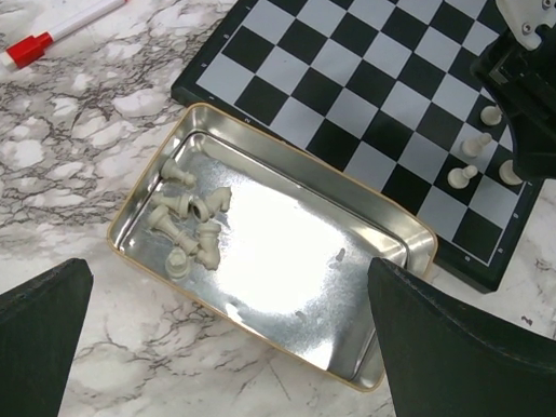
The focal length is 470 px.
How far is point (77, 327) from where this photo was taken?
0.134 m

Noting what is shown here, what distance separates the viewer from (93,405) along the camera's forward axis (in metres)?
0.295

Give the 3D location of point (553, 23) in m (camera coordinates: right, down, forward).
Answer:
(0.138, -0.093, 0.241)

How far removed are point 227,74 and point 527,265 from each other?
0.909ft

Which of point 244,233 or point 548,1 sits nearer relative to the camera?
point 548,1

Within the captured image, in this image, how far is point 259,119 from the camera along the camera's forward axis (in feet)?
1.147

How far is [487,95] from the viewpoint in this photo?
39.1 cm

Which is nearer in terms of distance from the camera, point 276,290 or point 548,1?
point 548,1

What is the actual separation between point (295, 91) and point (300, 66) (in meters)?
0.022

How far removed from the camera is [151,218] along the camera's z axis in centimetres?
31.4

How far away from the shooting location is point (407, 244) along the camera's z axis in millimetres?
343

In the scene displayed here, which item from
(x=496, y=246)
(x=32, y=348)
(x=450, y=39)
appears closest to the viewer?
(x=32, y=348)

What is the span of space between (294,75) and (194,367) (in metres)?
0.228

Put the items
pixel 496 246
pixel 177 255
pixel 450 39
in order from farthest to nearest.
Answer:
pixel 450 39 > pixel 496 246 > pixel 177 255

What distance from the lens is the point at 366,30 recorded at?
387 mm

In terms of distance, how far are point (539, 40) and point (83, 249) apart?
0.300 meters

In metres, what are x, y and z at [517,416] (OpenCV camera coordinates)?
(0.035, 0.031, 0.070)

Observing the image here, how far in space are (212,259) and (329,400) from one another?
0.126 m

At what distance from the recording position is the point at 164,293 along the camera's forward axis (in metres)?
0.321

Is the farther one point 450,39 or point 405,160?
point 450,39

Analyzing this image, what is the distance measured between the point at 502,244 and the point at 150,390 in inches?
10.79

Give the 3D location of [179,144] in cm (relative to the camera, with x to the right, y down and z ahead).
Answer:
(-7.1, -4.6, 33.5)

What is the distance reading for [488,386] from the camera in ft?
0.257
